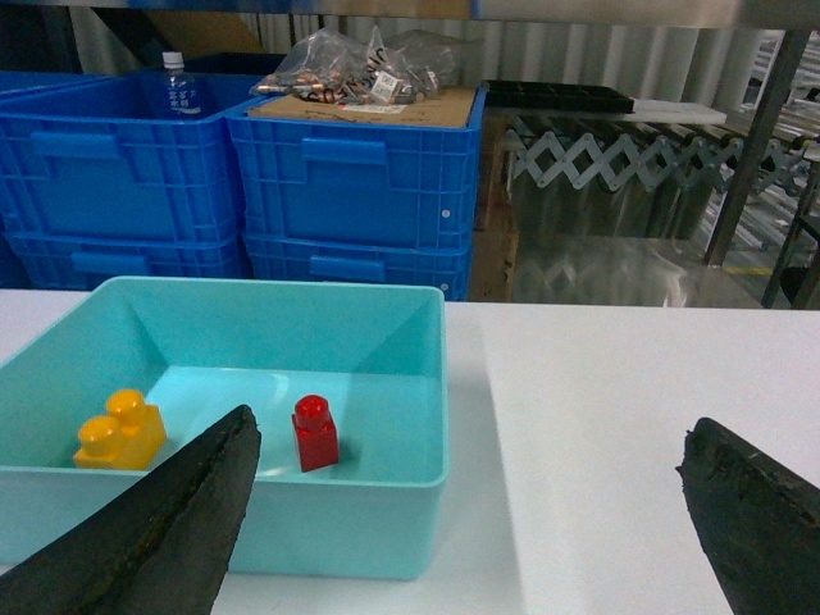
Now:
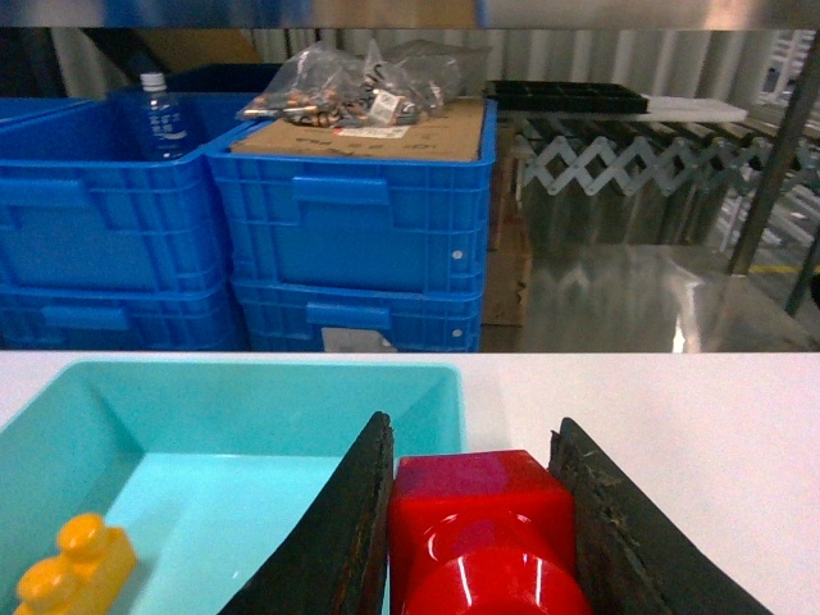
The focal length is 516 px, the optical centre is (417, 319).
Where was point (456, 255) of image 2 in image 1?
[445, 214]
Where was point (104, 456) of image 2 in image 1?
[135, 363]
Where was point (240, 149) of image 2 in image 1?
[255, 114]
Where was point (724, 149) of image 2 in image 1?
[703, 148]
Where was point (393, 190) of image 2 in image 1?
[391, 152]
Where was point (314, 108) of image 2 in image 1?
[321, 85]
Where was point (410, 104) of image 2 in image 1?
[408, 85]
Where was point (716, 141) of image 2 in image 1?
[696, 140]
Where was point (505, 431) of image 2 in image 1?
[482, 358]
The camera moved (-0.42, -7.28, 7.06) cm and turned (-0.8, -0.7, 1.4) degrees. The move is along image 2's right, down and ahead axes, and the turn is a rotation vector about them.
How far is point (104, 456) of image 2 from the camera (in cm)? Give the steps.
In image 1: (135, 363)
Lens distortion: small
Corrected for the turn = (135, 363) rotated by (0.8, 0.7, -1.4) degrees = (145, 362)
Parallax in y = 362 - 456 = -94 px
Pixels from centre = 362 - 319 = 43 px
Depth = (focal length · move down - pixels from centre · move ahead) / parallax = (516 · (-7.28) - 43 · 7.06) / (-94) = (-3756.48 - 303.58) / (-94) = -4060.06 / (-94) = 43.2 cm
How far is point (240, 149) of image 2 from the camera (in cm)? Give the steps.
In image 1: (255, 114)
Lens distortion: small
Corrected for the turn = (255, 114) rotated by (0.8, 0.7, -1.4) degrees = (256, 110)
Parallax in y = 110 - 149 = -39 px
Pixels from centre = 110 - 319 = -209 px
Depth = (focal length · move down - pixels from centre · move ahead) / parallax = (516 · (-7.28) - (-209) · 7.06) / (-39) = (-3756.48 - (-1475.54)) / (-39) = -2280.94 / (-39) = 58.5 cm
